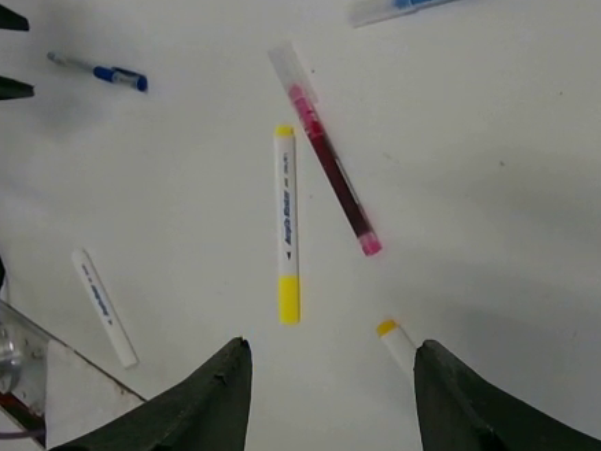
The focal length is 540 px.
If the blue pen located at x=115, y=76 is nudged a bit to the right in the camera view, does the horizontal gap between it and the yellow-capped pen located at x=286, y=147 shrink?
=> yes
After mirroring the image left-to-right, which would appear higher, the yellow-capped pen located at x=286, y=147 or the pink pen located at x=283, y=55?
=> the pink pen
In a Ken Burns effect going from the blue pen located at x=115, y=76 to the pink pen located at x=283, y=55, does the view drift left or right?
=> right
